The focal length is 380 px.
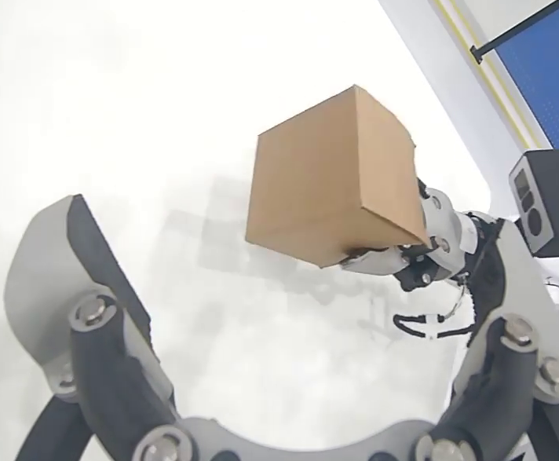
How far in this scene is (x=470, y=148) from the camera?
230.0 centimetres

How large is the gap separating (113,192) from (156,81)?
10.8 centimetres

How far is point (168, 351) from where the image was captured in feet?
0.89

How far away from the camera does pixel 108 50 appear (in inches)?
11.61

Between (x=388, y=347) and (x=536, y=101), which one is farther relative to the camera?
(x=536, y=101)

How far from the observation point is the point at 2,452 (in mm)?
204

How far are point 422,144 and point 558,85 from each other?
2843 mm

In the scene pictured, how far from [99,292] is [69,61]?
0.26m

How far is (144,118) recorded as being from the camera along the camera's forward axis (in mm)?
300

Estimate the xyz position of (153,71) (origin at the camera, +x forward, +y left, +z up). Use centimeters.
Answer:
(31.5, 10.7, 13.5)

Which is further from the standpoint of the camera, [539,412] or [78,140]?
[78,140]

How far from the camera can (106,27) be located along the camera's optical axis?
298 mm

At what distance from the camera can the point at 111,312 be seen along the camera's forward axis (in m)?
0.08

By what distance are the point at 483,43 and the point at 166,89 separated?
315.7cm

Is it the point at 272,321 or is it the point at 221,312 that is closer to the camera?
the point at 221,312

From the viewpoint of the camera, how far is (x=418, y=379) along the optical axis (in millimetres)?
432

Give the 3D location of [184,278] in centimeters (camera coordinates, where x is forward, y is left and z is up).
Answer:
(29.0, 7.1, -3.6)
